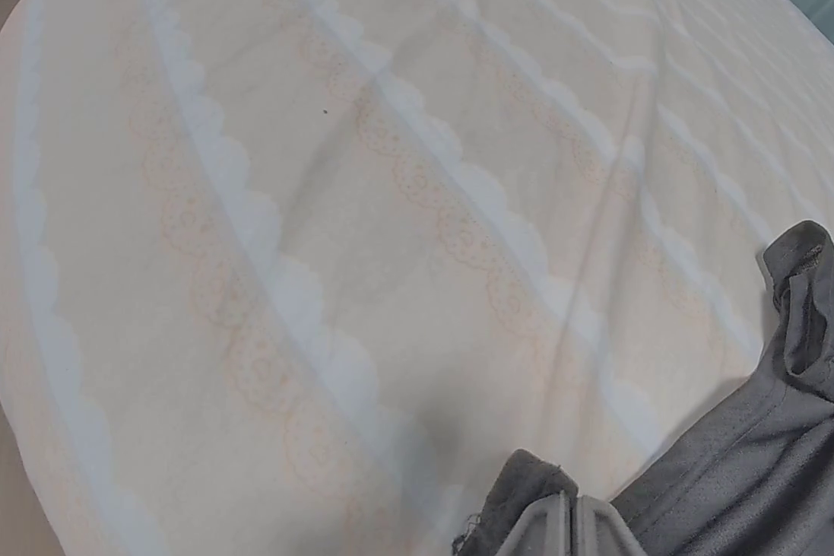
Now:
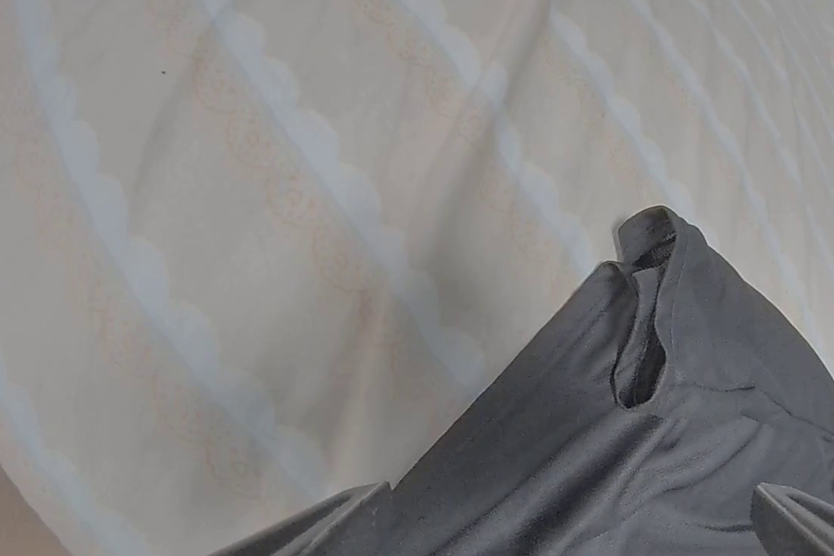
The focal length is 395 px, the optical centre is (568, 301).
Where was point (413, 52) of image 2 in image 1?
[557, 128]
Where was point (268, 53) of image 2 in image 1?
[429, 113]
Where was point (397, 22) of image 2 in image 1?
[539, 103]
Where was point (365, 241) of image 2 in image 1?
[538, 286]
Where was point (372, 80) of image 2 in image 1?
[526, 146]
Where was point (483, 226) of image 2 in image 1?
[641, 281]
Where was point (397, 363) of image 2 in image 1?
[577, 414]
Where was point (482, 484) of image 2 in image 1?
[671, 552]
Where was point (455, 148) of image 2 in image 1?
[608, 209]
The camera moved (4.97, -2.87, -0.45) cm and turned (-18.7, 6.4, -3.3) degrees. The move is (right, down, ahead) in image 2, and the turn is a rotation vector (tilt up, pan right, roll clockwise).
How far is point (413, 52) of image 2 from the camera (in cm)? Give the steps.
Match in image 1: (557, 128)
Lens distortion: too large to triangulate
Depth by eye ≈ 14.6 cm
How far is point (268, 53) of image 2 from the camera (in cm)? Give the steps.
Match in image 1: (429, 113)
Lens distortion: too large to triangulate
Depth by eye ≈ 11.4 cm
